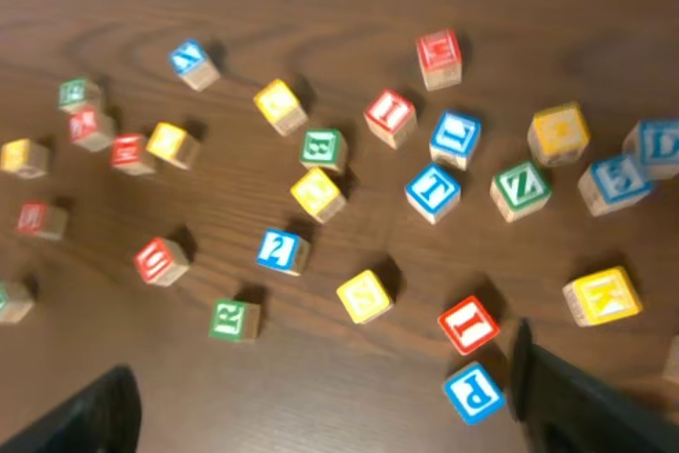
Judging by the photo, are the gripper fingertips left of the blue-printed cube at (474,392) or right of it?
left

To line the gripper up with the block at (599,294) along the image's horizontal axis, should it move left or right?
right

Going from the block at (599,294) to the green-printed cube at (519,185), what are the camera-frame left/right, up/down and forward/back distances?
left: 4.0 centimetres / up: 7.4 centimetres / forward: 2.9 centimetres

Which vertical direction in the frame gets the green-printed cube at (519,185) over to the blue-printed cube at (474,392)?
down

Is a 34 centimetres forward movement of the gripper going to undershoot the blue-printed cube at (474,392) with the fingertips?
no

